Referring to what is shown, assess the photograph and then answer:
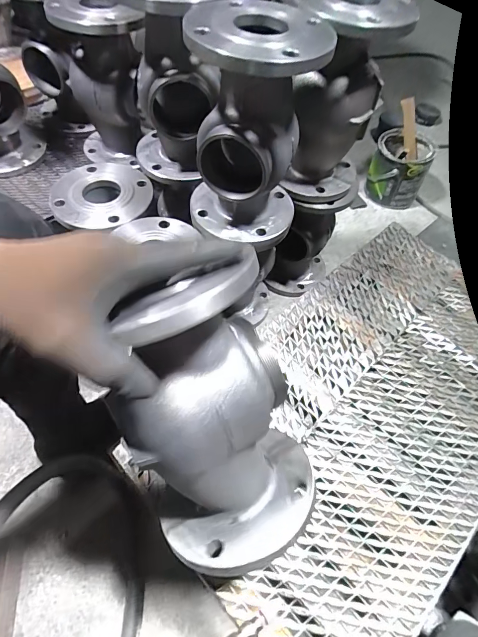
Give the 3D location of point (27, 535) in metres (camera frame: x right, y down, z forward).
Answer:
(-0.341, 0.350, 0.612)

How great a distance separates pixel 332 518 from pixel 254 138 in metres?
0.51

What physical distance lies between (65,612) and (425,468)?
0.57m

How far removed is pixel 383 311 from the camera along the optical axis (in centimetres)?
67.1

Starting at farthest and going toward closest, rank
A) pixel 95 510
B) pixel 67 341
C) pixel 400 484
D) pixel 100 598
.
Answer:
pixel 95 510, pixel 100 598, pixel 400 484, pixel 67 341

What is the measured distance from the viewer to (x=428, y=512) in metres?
0.49

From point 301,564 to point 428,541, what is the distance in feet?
0.55

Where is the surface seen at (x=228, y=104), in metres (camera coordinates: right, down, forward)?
(-0.014, -0.280, 0.481)

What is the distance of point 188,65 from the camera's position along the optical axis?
0.56 metres

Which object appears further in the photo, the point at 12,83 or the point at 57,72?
the point at 57,72

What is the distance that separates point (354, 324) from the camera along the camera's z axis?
2.121ft

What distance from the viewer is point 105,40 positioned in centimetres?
63.5

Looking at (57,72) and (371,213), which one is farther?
(371,213)

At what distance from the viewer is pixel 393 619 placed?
429mm

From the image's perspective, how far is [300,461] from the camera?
42.8 cm

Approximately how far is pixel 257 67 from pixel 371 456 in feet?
1.69

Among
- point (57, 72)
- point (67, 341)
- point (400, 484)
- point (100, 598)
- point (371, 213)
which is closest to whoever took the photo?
point (67, 341)

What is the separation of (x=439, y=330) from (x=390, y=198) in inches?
23.77

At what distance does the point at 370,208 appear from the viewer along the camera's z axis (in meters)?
1.13

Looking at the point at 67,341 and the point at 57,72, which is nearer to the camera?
the point at 67,341

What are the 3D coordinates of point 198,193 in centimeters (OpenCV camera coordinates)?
(-7.0, -21.9, 65.1)

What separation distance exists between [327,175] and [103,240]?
564 mm

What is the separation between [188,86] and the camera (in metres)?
0.57
